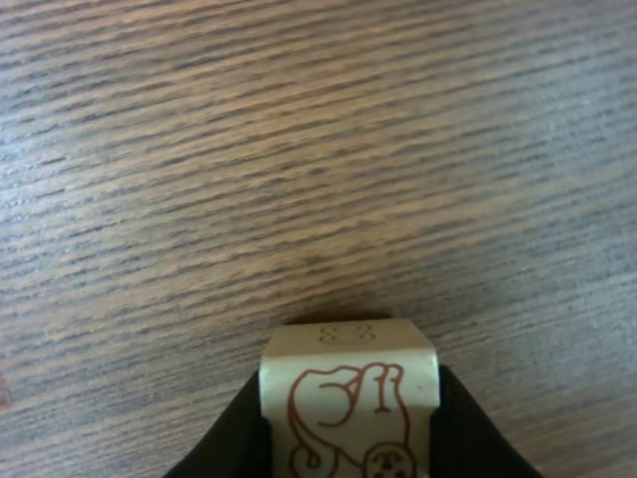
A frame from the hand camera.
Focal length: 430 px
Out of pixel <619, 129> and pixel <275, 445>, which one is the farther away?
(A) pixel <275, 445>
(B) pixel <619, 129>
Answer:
B
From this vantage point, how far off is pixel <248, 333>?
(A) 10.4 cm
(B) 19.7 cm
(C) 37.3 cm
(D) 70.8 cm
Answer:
A
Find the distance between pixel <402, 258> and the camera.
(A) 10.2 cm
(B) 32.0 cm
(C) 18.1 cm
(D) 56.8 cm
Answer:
A
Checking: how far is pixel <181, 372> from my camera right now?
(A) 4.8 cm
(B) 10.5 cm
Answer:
B
